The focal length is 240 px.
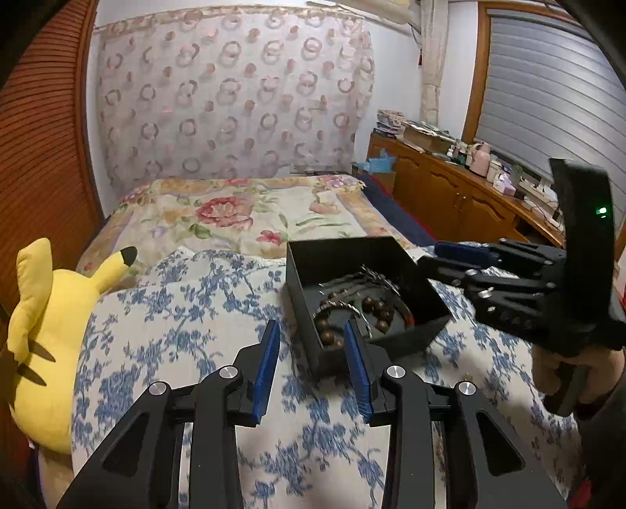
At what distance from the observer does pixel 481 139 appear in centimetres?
137.0

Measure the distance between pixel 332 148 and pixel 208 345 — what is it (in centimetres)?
207.9

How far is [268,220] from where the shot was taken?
948 millimetres

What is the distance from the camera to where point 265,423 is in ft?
0.52

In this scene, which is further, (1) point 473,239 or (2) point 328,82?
(2) point 328,82

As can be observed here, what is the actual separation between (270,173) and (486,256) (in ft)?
6.65

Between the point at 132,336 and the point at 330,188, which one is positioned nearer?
the point at 132,336

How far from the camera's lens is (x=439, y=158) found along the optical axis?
55.99 inches

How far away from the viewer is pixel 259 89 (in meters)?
1.46

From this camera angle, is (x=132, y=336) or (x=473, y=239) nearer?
(x=132, y=336)

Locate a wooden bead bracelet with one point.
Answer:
(332, 333)

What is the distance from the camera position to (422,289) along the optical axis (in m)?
0.23

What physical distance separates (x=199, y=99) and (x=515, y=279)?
6.605 ft

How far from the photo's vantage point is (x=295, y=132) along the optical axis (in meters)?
1.78

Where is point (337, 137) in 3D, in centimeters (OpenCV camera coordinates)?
(21.1, -112.9, 188.7)

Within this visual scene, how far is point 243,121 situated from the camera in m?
1.59

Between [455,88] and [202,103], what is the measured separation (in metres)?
2.06

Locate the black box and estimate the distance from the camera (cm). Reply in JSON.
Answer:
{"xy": [420, 313], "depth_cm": 23.3}

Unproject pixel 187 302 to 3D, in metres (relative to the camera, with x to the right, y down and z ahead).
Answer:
(-0.139, 0.040, 0.240)
